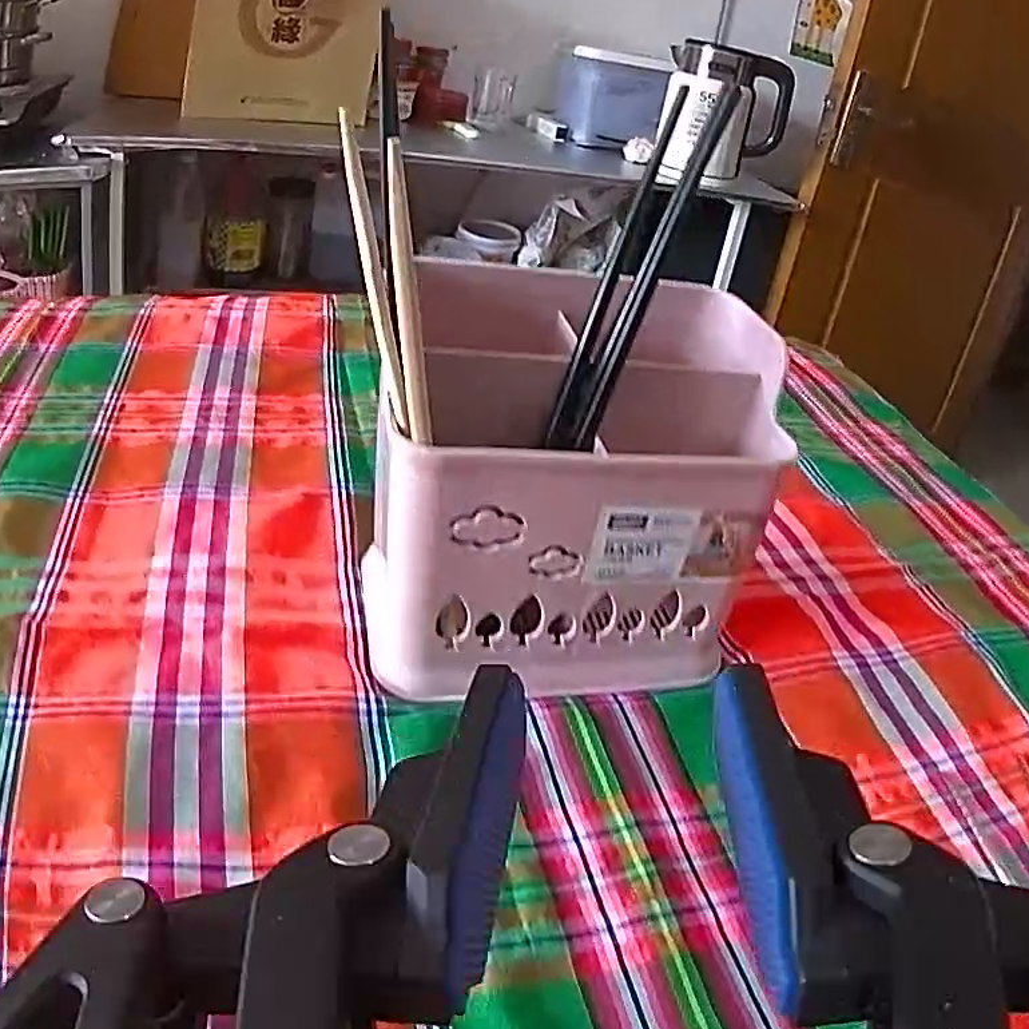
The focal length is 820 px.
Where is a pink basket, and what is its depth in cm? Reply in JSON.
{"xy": [595, 568], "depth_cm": 29.3}
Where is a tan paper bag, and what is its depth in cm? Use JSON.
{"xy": [283, 26], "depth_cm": 105.8}
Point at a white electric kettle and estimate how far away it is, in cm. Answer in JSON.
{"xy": [714, 67], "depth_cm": 120.1}
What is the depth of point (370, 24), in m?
1.122
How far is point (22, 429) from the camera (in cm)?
36.5
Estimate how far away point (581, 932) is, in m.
0.229
